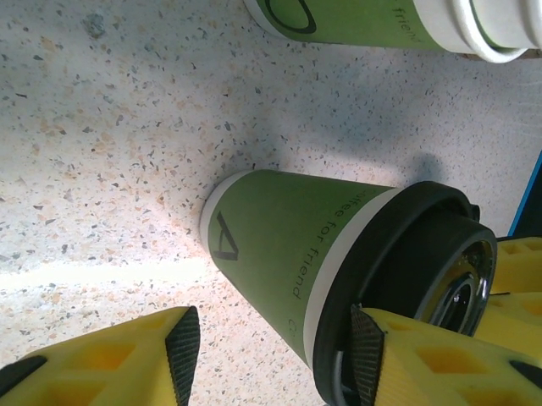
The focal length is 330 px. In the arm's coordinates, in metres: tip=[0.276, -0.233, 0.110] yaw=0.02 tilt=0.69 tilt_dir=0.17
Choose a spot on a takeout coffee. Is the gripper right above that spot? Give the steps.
Takeout coffee: pixel (288, 245)
Going straight down, the gripper lands at: (151, 214)
Offset right in the image ≈ 0.023 m
Offset up in the image ≈ 0.008 m (as if seen from straight overhead; perspective puts the point's pixel below the landing spot)
Image right, in the arm's axes = (cos(yaw), sin(yaw)) = (cos(0.02), sin(0.02)) = (1.000, 0.020)
Image up, in the arm's axes = (-sin(yaw), cos(yaw)) = (-0.020, 1.000)
Move = offset right * image right + offset up * image up = 0.023 * (1.000, 0.020) + 0.008 * (-0.020, 1.000) = (0.023, 0.008) m
Target = tip + move = (0.276, -0.233) + (0.023, 0.008) = (0.299, -0.225) m
Distance to move = sqrt(0.023^2 + 0.008^2) = 0.024 m
Lined up (within 0.02 m)? 0.024 >= 0.02, so no
